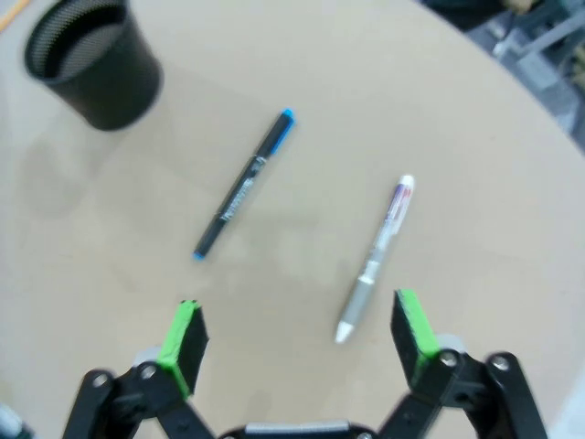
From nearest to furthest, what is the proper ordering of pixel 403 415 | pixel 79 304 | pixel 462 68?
pixel 403 415
pixel 79 304
pixel 462 68

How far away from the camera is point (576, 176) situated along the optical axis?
29.8 centimetres

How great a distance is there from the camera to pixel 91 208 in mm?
232

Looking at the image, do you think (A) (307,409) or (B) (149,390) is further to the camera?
(A) (307,409)

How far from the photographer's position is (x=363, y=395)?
0.823 feet

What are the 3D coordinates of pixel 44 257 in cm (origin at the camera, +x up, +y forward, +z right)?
(-2.6, 22.4, -21.1)

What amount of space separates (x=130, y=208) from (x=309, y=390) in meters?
0.20

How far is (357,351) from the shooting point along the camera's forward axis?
25.2 cm

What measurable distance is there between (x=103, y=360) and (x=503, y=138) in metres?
0.42

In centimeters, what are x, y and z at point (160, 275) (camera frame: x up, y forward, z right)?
(-3.8, 23.7, -10.1)

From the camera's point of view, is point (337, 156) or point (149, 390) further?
point (337, 156)

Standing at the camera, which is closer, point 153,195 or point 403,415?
point 403,415

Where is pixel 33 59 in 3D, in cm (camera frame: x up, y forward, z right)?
(11.2, 15.2, -17.5)

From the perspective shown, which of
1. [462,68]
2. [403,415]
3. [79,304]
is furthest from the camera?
[462,68]

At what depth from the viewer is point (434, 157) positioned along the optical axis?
0.889 ft

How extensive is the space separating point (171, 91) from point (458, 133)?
25.8 cm

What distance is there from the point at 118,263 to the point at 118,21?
0.19 metres

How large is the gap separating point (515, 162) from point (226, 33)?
0.31 meters

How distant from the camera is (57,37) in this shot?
0.549 feet

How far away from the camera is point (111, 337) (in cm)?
22.8

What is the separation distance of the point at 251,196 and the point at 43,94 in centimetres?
22.7

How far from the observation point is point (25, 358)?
21.3 centimetres

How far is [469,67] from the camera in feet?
0.93
